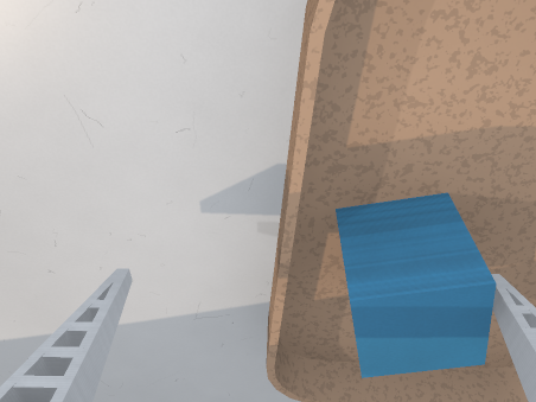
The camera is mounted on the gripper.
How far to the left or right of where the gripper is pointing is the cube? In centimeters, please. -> 2.7 centimeters to the right
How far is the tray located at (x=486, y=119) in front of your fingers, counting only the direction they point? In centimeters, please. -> 2.5 centimeters
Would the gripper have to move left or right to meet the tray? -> Right
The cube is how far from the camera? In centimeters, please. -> 10.9 centimeters
